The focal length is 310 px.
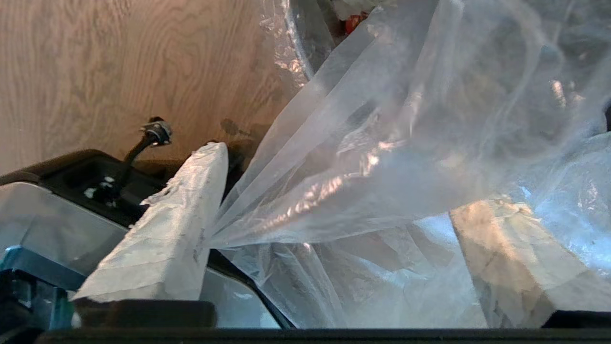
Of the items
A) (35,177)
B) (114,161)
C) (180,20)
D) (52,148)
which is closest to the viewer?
(35,177)

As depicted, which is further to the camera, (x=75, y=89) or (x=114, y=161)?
(x=75, y=89)

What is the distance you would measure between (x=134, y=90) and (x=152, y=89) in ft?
0.115

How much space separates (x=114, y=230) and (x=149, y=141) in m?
0.123

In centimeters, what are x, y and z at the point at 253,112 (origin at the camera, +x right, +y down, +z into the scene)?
(-8.0, -9.4, 47.8)

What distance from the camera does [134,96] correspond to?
501 millimetres

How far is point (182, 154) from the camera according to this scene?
0.534 m

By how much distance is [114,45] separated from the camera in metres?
0.470

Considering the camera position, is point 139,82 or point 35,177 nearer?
point 35,177

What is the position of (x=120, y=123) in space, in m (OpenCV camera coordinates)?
(-0.318, -0.086, 0.529)

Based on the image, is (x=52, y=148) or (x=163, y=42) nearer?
(x=163, y=42)

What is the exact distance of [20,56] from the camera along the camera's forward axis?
506 millimetres

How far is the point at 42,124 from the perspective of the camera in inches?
22.01

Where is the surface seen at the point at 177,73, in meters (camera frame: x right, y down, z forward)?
(-0.196, -0.153, 0.472)

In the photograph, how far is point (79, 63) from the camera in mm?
493

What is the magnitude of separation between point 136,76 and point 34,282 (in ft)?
1.052

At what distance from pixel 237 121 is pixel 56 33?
0.312 m

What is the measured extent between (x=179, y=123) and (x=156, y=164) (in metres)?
0.084

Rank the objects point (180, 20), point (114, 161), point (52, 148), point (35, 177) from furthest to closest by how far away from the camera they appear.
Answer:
point (52, 148) → point (180, 20) → point (114, 161) → point (35, 177)

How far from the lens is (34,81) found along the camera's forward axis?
0.523 meters

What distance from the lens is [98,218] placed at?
279 mm

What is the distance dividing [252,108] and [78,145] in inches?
13.94

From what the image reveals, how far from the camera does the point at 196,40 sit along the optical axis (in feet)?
1.461
